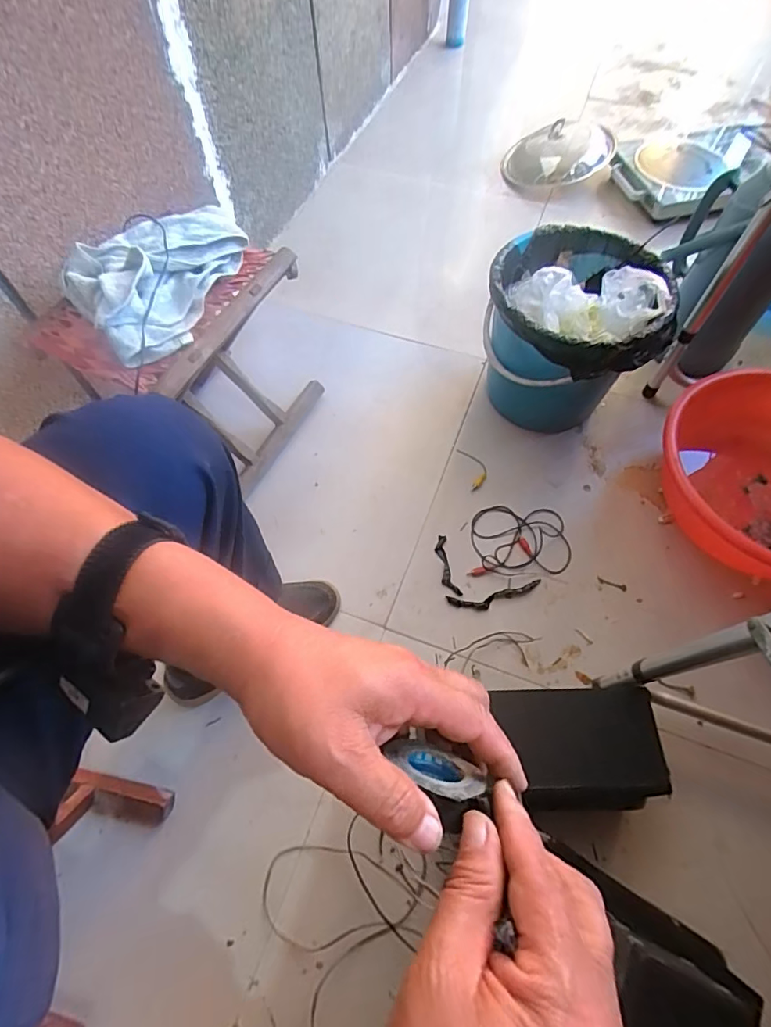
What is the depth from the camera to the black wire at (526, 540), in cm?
83.1
